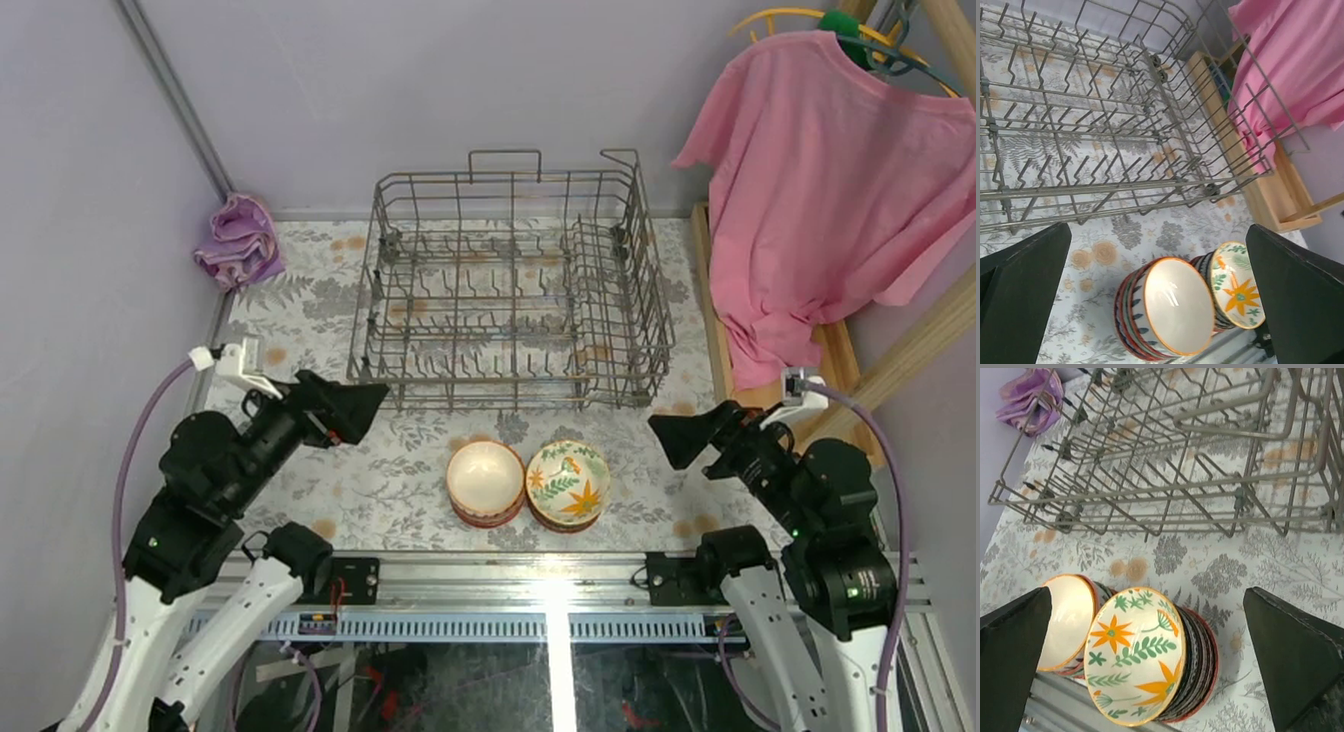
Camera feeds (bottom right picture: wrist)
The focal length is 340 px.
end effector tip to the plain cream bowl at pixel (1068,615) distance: 47 mm
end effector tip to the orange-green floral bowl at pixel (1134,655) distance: 245 mm
